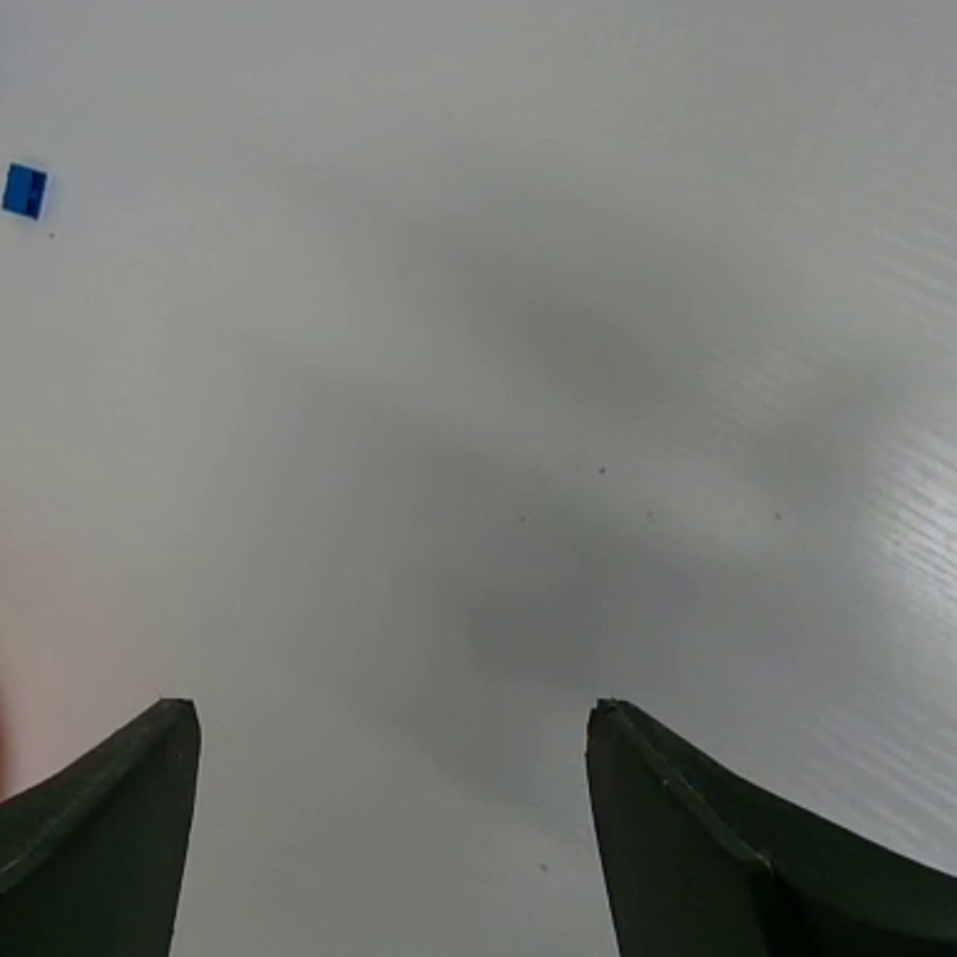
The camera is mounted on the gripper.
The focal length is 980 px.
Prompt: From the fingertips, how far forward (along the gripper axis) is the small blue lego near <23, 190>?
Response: Along where the gripper points, the separation between its tips and the small blue lego near <23, 190> is 0.232 m.

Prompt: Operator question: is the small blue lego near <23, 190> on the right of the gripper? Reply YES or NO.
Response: NO

